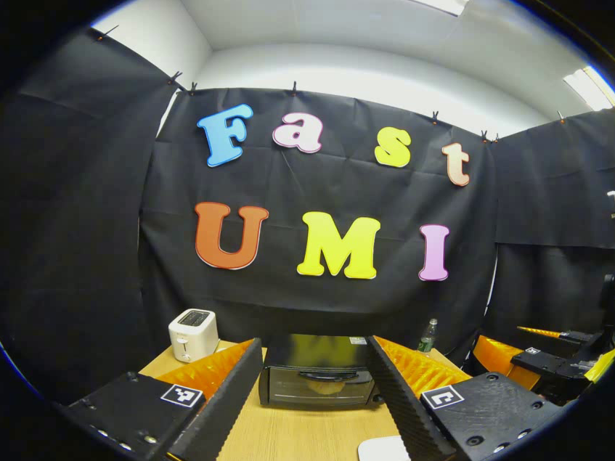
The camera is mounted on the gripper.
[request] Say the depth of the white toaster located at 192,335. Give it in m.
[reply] 0.588 metres
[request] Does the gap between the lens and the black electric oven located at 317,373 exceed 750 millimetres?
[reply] no
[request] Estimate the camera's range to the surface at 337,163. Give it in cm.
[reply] 101.9 centimetres
